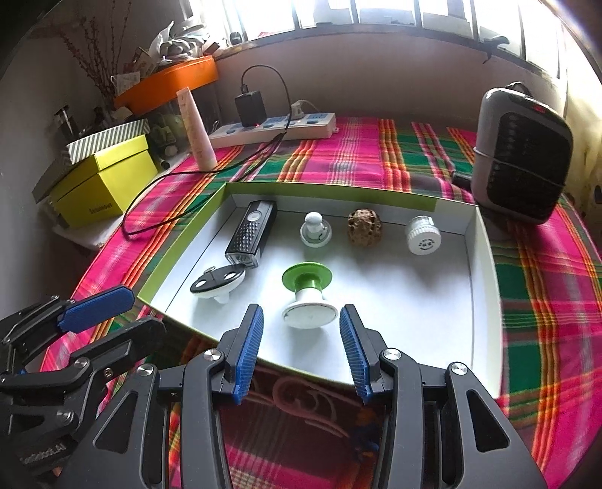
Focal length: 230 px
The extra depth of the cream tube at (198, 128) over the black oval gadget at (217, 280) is 13.2 cm.
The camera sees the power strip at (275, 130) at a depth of 35.6 cm.
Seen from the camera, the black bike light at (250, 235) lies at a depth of 18.1 cm.
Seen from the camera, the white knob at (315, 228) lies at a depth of 17.7 cm.
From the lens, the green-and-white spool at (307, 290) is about 13.4 cm away.
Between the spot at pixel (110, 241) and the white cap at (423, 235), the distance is 40.8 cm.
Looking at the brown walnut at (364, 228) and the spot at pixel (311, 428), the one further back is the brown walnut at (364, 228).
